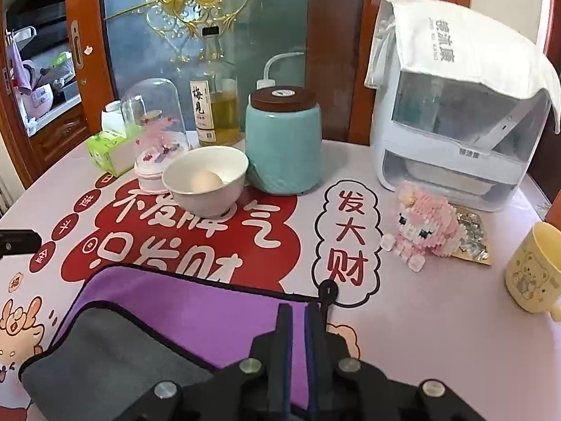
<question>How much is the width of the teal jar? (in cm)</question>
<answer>10.2</answer>
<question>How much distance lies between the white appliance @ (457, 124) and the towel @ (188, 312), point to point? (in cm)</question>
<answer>40.3</answer>
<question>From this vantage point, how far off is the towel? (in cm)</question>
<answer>25.2</answer>
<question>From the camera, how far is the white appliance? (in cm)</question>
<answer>30.3</answer>
